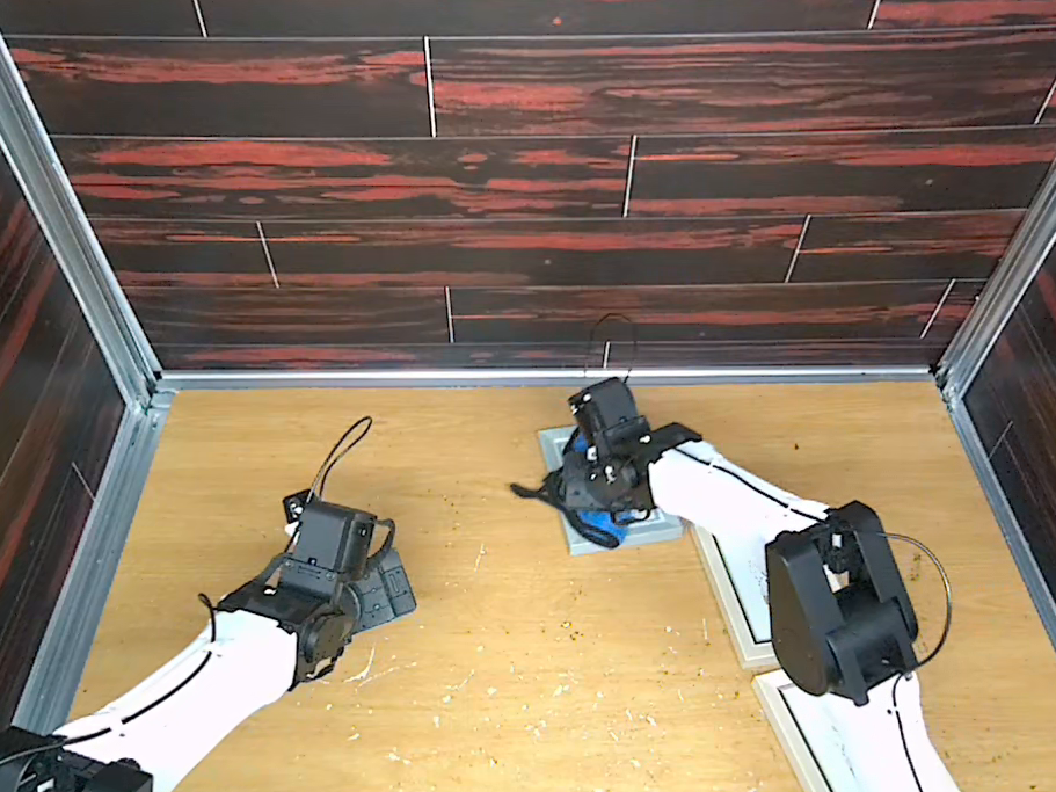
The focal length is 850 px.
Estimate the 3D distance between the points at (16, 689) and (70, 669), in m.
0.060
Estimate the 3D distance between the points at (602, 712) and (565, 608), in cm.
13.3
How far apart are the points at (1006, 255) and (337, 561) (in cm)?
93.5
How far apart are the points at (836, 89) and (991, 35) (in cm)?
15.5
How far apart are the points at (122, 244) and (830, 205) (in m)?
0.885
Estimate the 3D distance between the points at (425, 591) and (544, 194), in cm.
49.8
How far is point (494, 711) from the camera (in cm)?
91.8
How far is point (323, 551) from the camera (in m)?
0.697
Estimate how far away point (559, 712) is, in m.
0.917
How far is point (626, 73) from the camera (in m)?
0.896
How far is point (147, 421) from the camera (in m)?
1.220
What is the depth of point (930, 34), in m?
0.875
